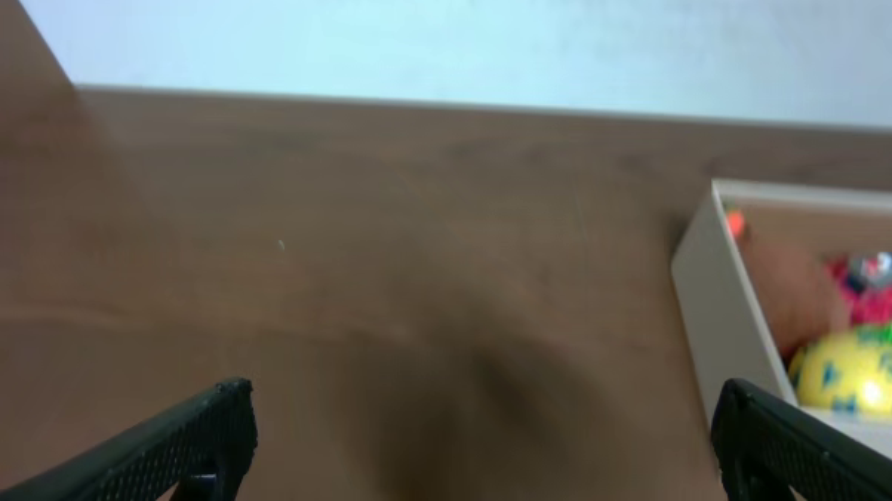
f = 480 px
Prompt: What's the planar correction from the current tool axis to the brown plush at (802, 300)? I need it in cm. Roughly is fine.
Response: Shift 22 cm right and 11 cm down.

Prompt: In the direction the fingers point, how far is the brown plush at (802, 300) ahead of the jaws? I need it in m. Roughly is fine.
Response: It's 0.20 m.

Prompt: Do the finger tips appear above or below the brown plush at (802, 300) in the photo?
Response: The finger tips appear below the brown plush at (802, 300) in the photo.

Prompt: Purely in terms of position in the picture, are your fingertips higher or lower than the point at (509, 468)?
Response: In the picture, the fingertips appear higher than the point at (509, 468).

